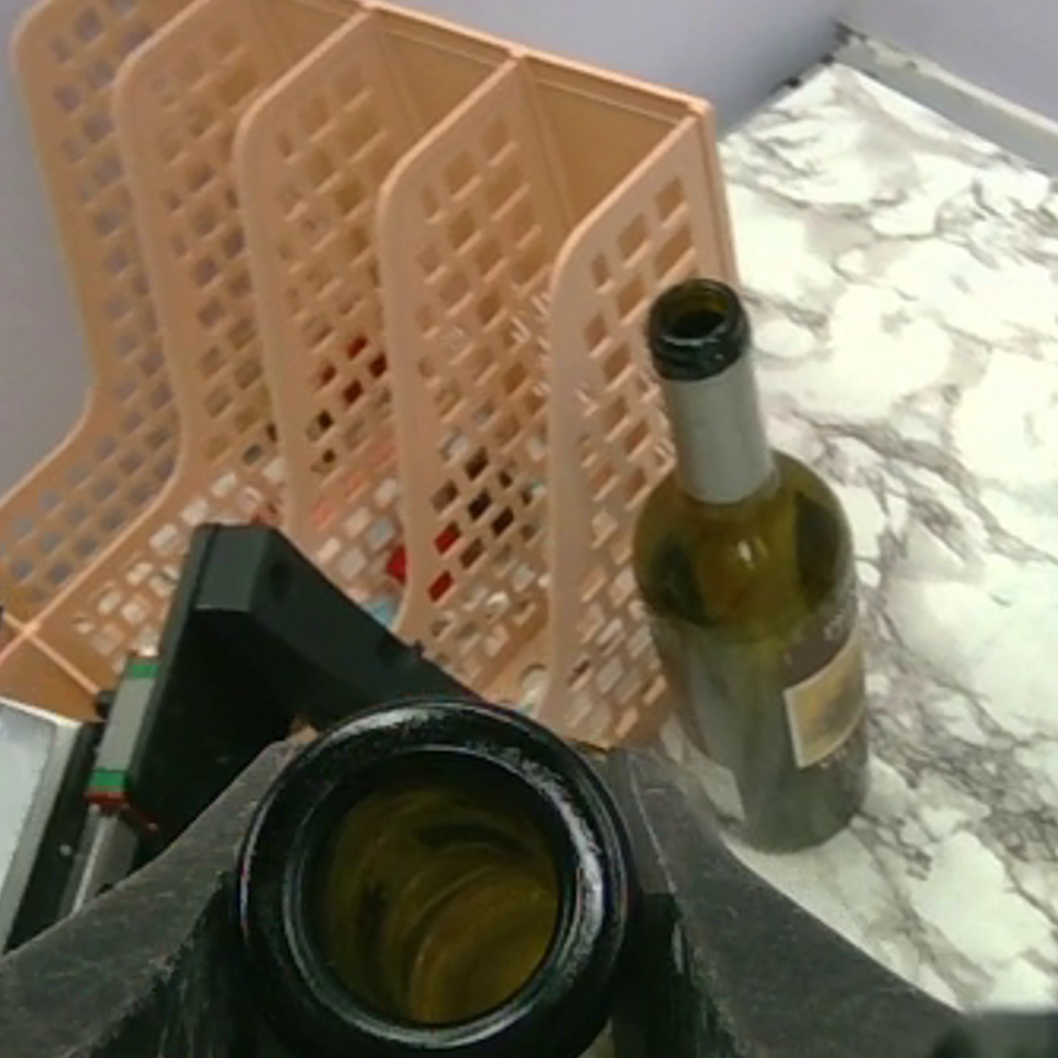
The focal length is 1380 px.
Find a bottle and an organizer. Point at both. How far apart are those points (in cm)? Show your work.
Bottle: at (742, 527), depth ≈ 42.7 cm
Organizer: at (388, 210), depth ≈ 47.6 cm
Offset in the image plane ≈ 16.1 cm
Depth offset = 47.6 - 42.7 = 4.9 cm
Total distance = √(offset in the image plane² + depth offset²) = √(16.1² + 4.9²) = 16.8 cm
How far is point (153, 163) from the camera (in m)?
0.587
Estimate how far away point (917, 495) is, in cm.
67.7
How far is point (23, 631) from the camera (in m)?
0.645
